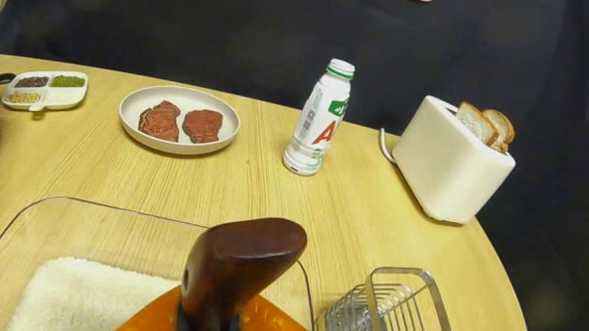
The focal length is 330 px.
What depth does the camera see the dark wooden spoon at x=241, y=262 at? Tell me briefly.

I'd estimate 0.078 m.

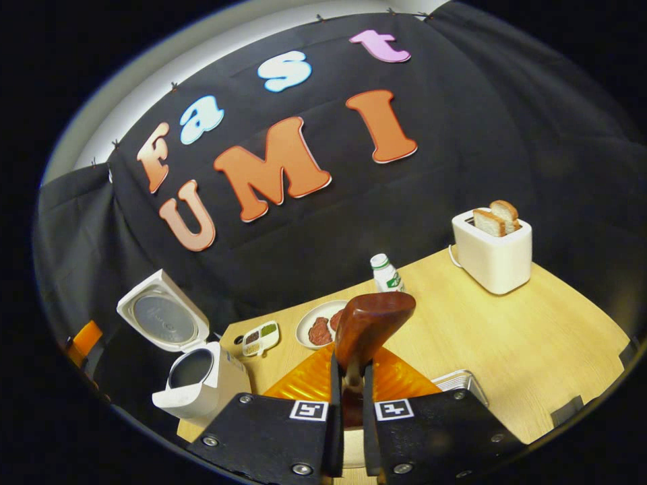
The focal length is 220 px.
What depth does the camera see the brown wooden spoon at x=375, y=320 at? Tell me briefly.

I'd estimate 0.076 m.

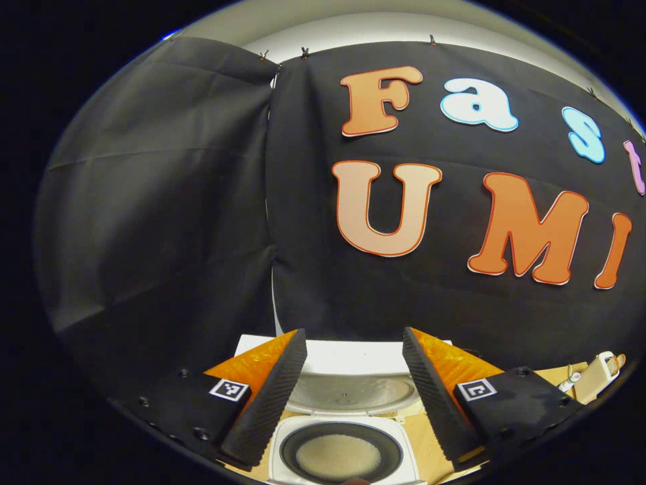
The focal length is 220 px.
What depth does the camera see pixel x=190, y=259 at? Tell me briefly.

I'd estimate 0.559 m.

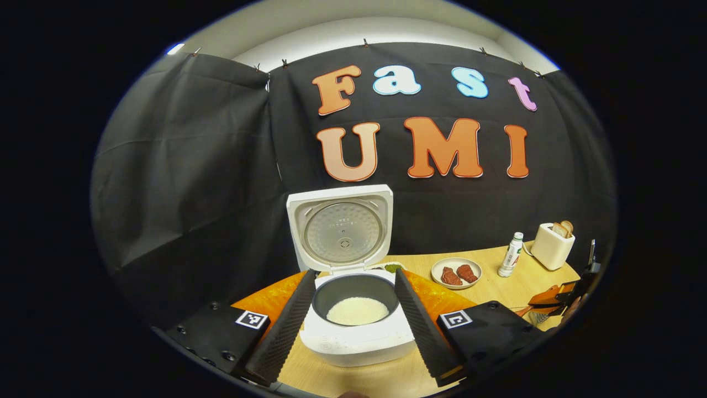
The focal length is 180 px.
What depth does the camera see the orange mat at x=270, y=301 at? Tell me briefly.

I'd estimate 0.087 m.

